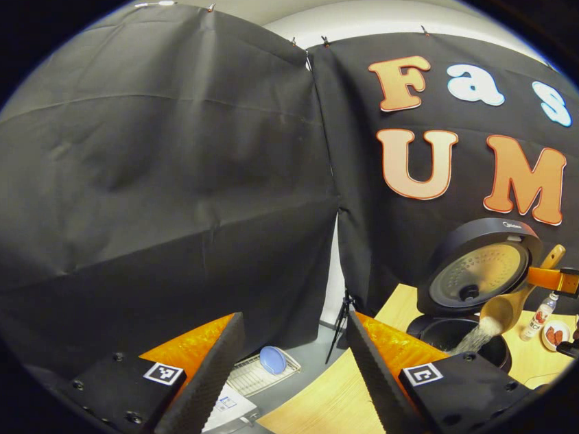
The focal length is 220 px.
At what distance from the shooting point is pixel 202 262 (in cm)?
47.2

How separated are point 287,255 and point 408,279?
61.3 centimetres

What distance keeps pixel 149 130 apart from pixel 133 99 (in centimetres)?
11.0

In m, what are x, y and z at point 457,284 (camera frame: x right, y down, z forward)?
(0.314, 0.137, 0.301)

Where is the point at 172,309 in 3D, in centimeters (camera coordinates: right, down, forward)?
(-27.8, 24.4, 42.1)

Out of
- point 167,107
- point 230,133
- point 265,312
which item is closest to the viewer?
point 167,107

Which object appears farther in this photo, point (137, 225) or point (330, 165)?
point (330, 165)

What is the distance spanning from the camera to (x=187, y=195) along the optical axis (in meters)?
0.455

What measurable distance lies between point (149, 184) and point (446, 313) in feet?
2.266

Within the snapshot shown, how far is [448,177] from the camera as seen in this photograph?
2.153 feet

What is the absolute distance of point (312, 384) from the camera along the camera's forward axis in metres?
0.349

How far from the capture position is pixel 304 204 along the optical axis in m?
0.849

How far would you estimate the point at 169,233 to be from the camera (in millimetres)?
407

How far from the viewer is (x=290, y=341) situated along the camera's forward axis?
46.80 inches

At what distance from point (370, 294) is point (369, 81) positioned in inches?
51.25

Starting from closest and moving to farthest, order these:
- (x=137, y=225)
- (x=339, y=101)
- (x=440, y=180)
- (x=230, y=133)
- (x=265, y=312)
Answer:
(x=137, y=225)
(x=230, y=133)
(x=440, y=180)
(x=265, y=312)
(x=339, y=101)

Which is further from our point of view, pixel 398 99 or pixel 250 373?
pixel 250 373

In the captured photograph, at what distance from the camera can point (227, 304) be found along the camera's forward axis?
1.911 feet

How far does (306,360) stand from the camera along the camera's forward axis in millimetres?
1170

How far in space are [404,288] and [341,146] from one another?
79.1 cm

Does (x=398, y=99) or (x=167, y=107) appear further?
(x=398, y=99)

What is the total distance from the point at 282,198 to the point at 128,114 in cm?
57.1

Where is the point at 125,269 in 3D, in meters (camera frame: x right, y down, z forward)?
(-0.321, 0.111, 0.328)
